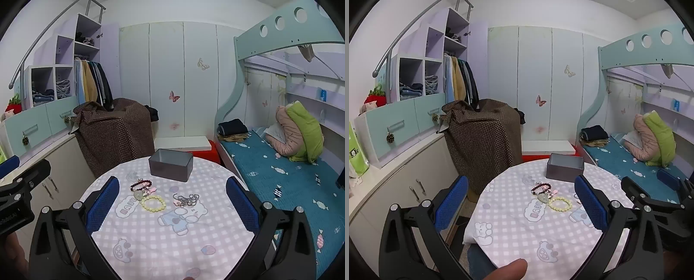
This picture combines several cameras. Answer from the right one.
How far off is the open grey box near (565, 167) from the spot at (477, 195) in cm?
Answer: 92.6
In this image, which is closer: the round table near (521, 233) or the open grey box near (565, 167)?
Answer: round table
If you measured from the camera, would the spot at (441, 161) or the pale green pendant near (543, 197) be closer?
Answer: pale green pendant near (543, 197)
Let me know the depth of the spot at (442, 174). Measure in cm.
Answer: 79.5
